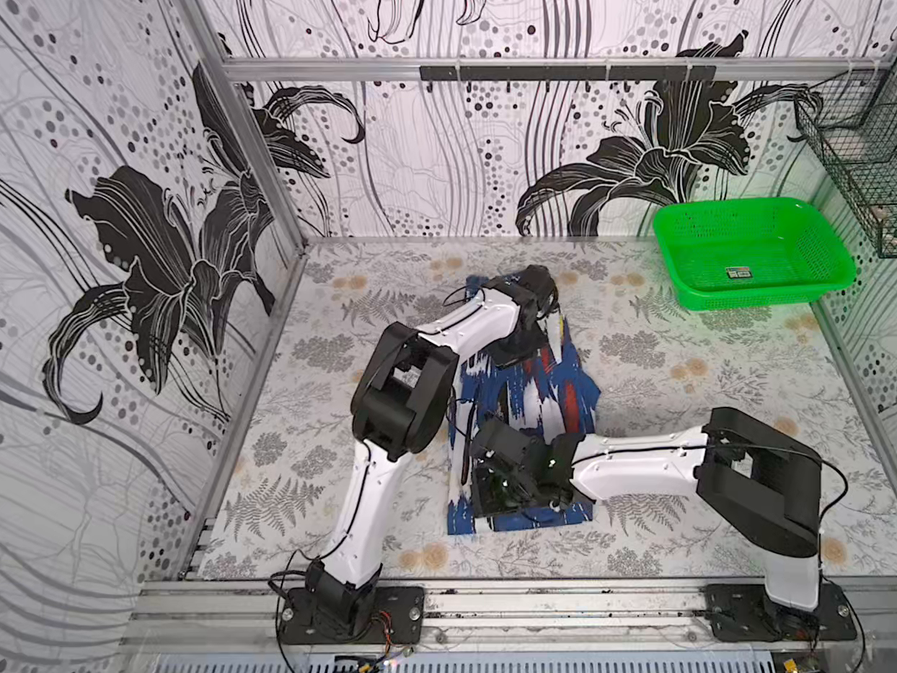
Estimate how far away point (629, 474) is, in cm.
56.1
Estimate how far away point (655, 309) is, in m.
1.114
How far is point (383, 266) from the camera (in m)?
1.190
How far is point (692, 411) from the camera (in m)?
0.967
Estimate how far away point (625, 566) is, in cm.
79.7
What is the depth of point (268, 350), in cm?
109.5
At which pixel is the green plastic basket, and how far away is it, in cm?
(714, 259), 118.5 cm
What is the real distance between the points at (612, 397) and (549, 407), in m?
0.131
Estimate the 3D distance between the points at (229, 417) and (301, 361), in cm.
16.4
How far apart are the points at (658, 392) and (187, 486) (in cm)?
83.7
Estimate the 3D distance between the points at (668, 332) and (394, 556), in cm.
64.3
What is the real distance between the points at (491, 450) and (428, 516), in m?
0.267
